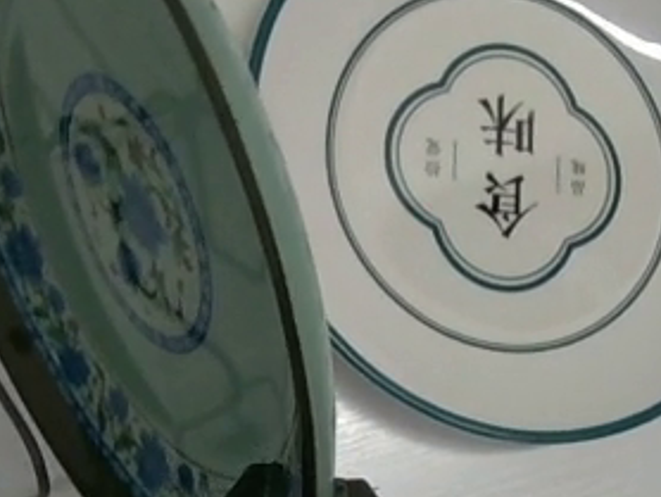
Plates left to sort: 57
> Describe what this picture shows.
A pale green plate with a blue floral design is tilted up on the left, beside a white plate with a teal rim and Chinese characters lying on a white surface.
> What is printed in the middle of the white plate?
It has dark Chinese characters inside a four-lobed teal outline.
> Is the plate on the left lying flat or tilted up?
Tilted up
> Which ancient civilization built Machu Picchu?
The Inca
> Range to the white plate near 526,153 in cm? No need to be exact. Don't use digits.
Thirty-five centimetres
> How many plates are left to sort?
57 plates
